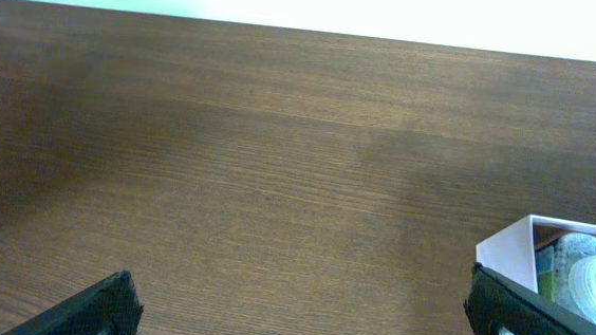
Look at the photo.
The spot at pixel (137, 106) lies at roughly 432 millimeters from the camera.
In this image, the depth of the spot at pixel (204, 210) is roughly 364 millimeters.
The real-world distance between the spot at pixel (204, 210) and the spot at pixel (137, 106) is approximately 173 millimeters.
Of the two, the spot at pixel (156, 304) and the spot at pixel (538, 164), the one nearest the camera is the spot at pixel (156, 304).
